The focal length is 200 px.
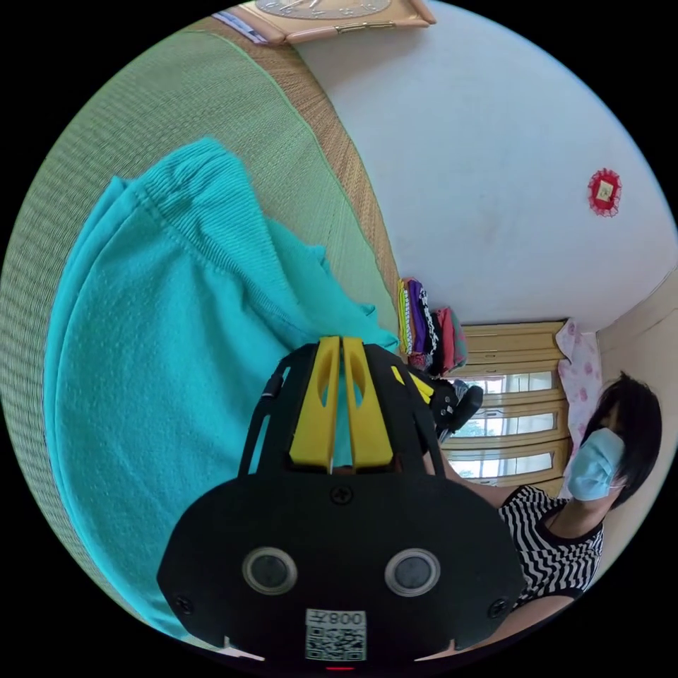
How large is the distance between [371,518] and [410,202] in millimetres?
920

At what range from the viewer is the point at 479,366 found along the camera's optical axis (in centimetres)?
163.8

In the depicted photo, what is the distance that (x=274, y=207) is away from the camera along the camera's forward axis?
0.187 m

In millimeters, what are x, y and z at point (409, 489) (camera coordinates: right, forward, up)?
(20, 47, -42)

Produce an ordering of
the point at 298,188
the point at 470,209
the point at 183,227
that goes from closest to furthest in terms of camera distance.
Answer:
the point at 183,227 < the point at 298,188 < the point at 470,209

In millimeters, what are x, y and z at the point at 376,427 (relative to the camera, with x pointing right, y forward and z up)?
(13, 72, -32)

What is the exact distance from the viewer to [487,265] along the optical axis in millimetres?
932

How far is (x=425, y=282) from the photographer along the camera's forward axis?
121.8 centimetres

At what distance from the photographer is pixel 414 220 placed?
0.750 m

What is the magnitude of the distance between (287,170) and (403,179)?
1.972ft

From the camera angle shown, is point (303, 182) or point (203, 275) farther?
point (303, 182)

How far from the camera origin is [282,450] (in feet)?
0.205

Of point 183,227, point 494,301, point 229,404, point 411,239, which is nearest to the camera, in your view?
point 183,227

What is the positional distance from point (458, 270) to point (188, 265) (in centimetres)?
129.9

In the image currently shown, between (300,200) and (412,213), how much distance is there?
703 mm

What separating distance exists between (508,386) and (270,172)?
7.333 ft

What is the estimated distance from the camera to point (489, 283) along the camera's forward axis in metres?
1.093

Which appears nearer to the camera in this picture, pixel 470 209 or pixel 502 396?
pixel 470 209

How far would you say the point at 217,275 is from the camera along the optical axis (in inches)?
4.91

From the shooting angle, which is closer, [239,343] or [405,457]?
[405,457]

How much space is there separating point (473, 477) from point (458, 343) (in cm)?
139.7

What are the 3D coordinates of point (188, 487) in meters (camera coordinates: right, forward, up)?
(-0.106, 0.089, -0.099)

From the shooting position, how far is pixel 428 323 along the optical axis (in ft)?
3.471
